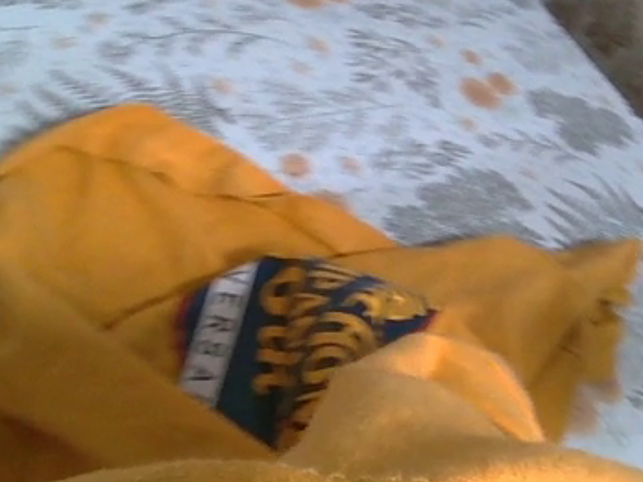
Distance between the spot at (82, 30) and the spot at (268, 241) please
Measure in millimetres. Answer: Around 199 mm, point to point.
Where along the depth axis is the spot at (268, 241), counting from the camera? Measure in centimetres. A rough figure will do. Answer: Around 44 cm.
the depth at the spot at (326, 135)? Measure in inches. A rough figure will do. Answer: Around 21 in.
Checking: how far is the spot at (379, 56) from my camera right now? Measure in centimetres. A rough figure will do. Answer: 62 cm.
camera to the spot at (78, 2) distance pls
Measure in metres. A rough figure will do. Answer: About 0.51 m from the camera.
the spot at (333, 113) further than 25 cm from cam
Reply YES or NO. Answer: YES
